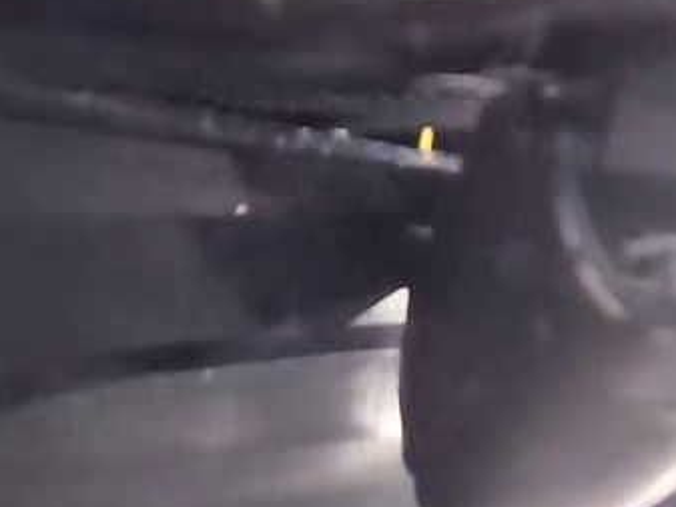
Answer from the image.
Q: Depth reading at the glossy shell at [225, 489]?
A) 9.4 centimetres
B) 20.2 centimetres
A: A) 9.4 centimetres
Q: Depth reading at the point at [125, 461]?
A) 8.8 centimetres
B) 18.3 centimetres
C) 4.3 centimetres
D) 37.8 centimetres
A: A) 8.8 centimetres
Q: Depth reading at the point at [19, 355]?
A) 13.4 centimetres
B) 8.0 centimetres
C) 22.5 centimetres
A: B) 8.0 centimetres
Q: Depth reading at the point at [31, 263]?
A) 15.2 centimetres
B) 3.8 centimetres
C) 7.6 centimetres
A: C) 7.6 centimetres
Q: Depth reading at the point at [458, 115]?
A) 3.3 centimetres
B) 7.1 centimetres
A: B) 7.1 centimetres
